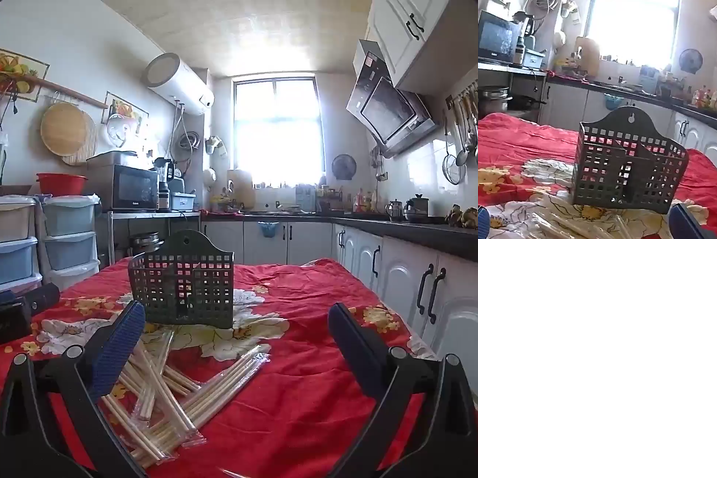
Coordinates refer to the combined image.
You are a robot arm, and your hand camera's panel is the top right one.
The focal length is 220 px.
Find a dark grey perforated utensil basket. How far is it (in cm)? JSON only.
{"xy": [630, 168], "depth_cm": 33.2}
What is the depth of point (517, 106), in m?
1.843
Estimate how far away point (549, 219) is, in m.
0.290
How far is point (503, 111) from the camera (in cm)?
140.9
